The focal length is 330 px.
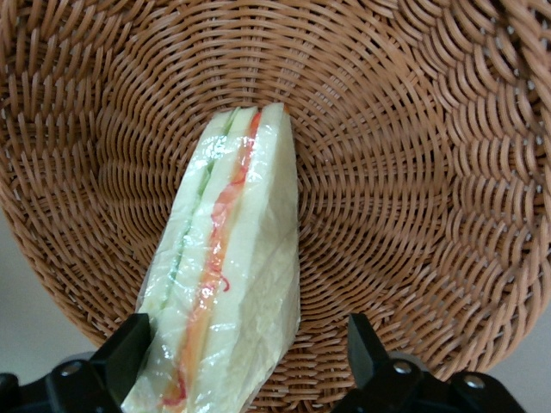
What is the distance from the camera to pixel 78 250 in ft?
0.726

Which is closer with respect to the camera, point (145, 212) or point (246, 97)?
point (246, 97)

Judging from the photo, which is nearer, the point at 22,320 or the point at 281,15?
the point at 281,15

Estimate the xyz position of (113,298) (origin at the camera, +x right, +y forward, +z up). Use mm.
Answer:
(-113, 229, -61)

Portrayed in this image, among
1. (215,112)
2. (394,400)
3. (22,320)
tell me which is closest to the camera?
(394,400)

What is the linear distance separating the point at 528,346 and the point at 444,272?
0.088 metres

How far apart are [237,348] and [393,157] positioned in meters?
0.123

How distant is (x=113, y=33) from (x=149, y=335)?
15.8 centimetres

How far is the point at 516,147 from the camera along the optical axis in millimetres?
136

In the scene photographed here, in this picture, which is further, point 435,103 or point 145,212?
point 145,212

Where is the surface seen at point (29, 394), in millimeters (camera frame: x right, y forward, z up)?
(-74, 100, -55)

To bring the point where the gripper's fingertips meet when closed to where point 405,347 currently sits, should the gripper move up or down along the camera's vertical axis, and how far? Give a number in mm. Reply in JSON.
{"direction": "down", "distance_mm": 26}

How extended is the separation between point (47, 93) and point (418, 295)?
0.241m

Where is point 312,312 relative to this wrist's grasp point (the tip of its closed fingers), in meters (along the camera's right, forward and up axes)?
(0.035, 0.061, -0.016)

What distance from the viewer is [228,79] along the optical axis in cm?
18.2

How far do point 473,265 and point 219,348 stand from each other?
130 mm

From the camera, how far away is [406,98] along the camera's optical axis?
6.51 inches

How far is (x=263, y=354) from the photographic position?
151 millimetres

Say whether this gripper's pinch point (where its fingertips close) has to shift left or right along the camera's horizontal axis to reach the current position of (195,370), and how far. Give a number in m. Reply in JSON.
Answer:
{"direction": "left", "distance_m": 0.021}

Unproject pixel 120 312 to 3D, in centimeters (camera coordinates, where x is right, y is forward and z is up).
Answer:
(-10.9, 22.9, -7.0)

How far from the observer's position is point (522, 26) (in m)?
0.111

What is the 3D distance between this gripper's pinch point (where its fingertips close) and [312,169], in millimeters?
88

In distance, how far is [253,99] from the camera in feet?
0.604

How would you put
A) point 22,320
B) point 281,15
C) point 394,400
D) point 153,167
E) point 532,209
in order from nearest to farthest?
point 394,400 → point 532,209 → point 281,15 → point 153,167 → point 22,320

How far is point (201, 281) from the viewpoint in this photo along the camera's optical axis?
0.462 ft

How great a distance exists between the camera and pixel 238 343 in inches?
5.31

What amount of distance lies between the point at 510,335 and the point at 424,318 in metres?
0.043
